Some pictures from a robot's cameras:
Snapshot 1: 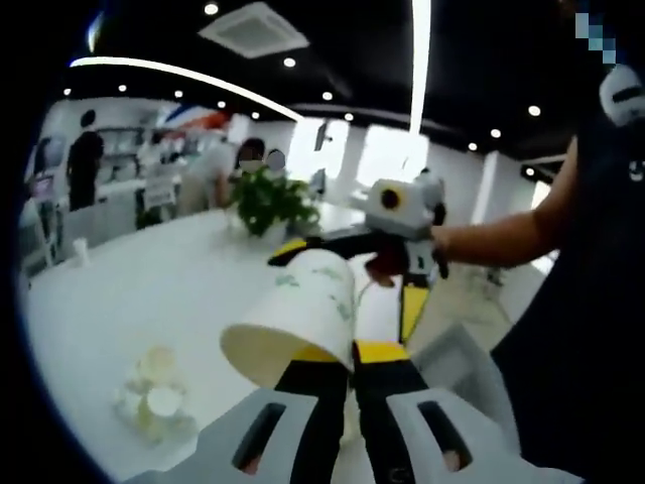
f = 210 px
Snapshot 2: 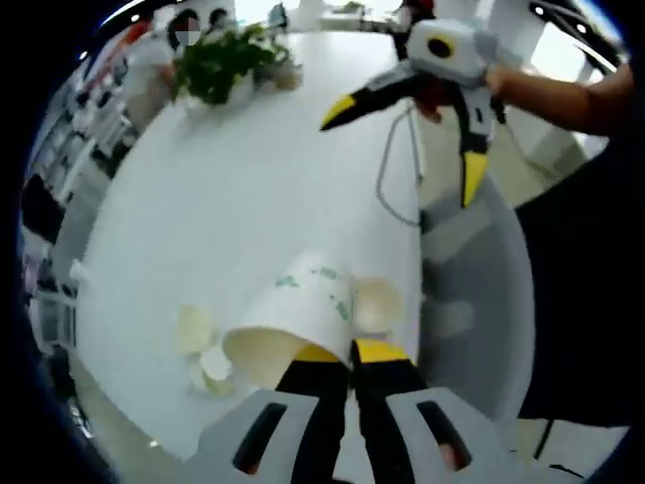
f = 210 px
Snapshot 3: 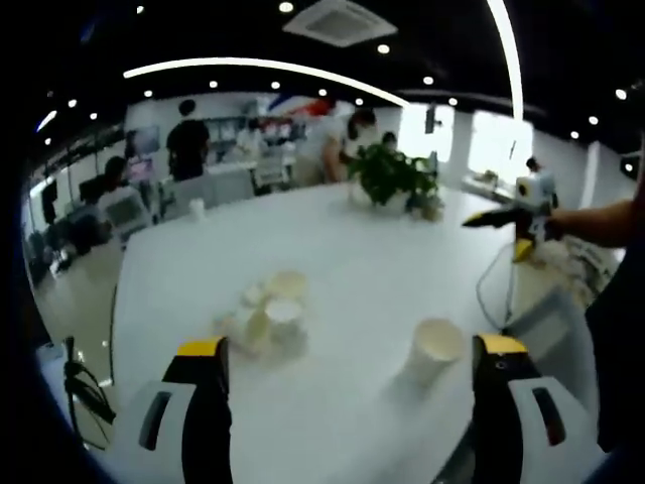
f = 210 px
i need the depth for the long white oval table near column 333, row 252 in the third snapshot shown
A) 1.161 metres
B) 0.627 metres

B)

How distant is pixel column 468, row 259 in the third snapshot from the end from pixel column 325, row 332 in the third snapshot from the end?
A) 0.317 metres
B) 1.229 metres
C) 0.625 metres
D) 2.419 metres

A)

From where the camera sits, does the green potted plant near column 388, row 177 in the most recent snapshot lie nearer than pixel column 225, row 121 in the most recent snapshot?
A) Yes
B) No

A)

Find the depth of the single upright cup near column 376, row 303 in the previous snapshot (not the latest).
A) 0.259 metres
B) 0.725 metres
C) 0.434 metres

A)

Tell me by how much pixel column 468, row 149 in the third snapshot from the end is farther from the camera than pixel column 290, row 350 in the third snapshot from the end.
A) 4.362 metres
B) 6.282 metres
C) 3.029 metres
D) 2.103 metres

A)

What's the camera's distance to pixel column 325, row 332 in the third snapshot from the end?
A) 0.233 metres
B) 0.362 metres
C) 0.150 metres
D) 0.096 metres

D)

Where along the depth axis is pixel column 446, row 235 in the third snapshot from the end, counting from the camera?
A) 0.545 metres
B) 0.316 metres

B)

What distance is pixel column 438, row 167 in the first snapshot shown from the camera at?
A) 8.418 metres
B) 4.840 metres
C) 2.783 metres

B)

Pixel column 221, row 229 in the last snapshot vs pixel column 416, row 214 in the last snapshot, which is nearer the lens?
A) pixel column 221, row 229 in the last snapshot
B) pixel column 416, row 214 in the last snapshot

A)

